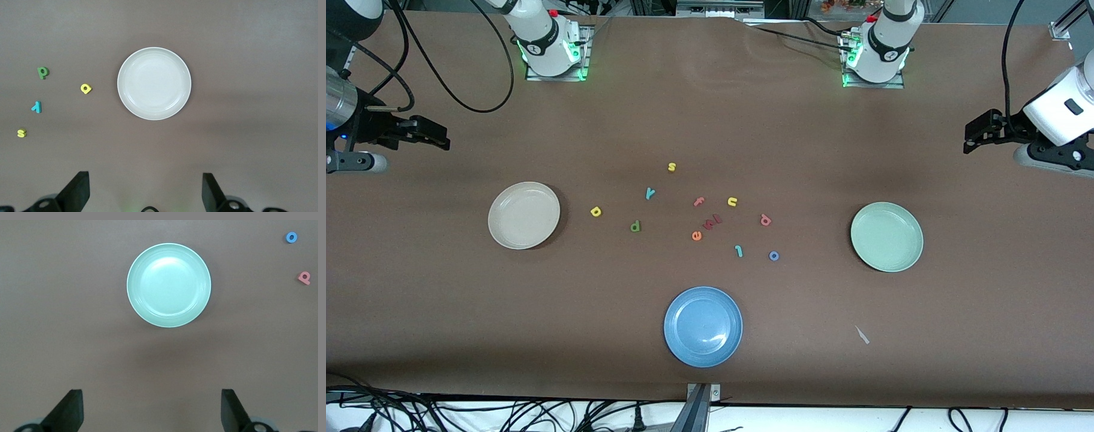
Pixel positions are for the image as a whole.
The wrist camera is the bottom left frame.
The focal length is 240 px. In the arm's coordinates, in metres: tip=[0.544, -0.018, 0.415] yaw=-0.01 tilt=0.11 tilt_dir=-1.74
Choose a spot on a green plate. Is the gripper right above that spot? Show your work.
Green plate: pixel (169, 285)
Where the gripper would land: (166, 297)
Gap right in the image ≈ 0.007 m
Gap up in the image ≈ 0.029 m
Image right, in the arm's axes = (cos(yaw), sin(yaw)) = (cos(-0.01), sin(-0.01)) = (1.000, -0.010)
Image up, in the arm's axes = (-sin(yaw), cos(yaw)) = (0.010, 1.000)
Move = gap right × image right + gap up × image up = 0.007 × (1.000, -0.010) + 0.029 × (0.010, 1.000) = (0.007, 0.029) m
Goal = tip + move = (0.544, -0.018) + (0.007, 0.029) = (0.551, 0.011) m
Length of the move = √(0.007² + 0.029²) = 0.030 m
Lined up (within 0.02 m)? 0.030 ≥ 0.02, so no
